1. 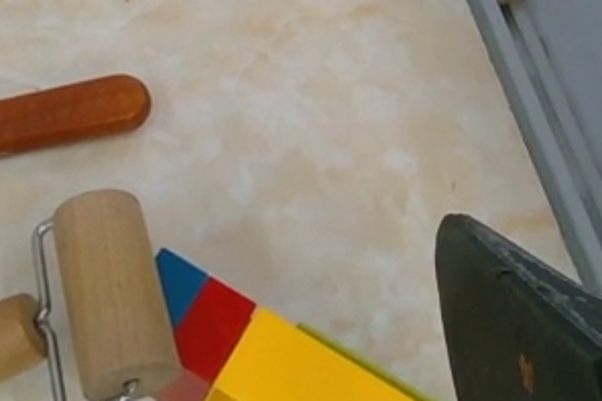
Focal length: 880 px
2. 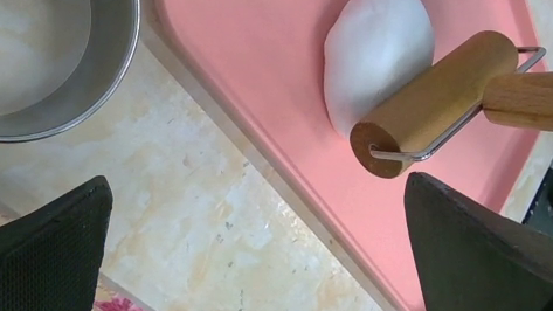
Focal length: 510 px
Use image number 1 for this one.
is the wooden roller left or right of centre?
left
